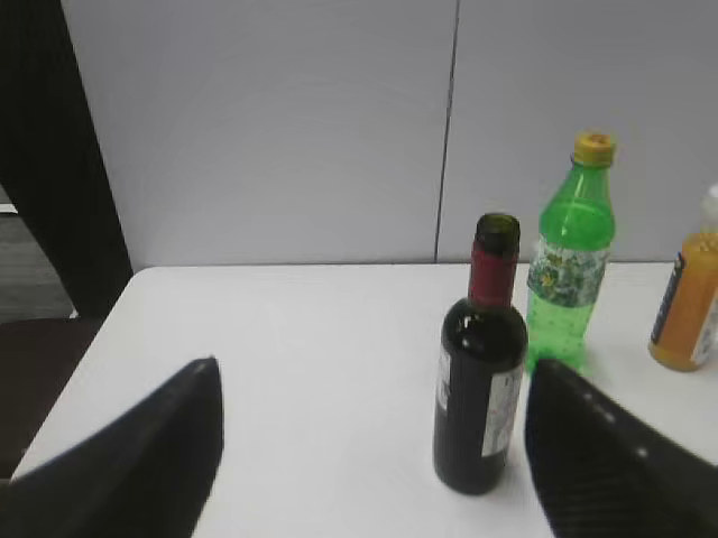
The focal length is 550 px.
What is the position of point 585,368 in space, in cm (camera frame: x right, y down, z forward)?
(21.1, 11.0, 52.5)

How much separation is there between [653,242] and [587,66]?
25.6 centimetres

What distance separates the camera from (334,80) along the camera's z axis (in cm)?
59.5

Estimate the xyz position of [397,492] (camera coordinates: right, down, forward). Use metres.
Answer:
(0.026, 0.182, 0.417)

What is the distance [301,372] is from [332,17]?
356mm

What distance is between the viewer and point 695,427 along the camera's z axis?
1.535 feet

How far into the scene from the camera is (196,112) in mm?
609

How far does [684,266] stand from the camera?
1.630 feet

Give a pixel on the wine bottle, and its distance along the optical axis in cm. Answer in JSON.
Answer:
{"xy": [480, 376], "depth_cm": 36.6}

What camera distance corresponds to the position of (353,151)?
64.0cm

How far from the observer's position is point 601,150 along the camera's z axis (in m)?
0.425

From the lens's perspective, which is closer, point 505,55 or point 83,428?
point 83,428

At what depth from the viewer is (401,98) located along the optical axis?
607mm

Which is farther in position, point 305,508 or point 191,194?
point 191,194

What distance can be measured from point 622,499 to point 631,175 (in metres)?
0.651

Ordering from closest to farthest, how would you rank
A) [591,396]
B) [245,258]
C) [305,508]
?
[591,396] → [305,508] → [245,258]

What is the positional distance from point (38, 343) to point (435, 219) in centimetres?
57.1

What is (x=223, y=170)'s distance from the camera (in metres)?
0.647
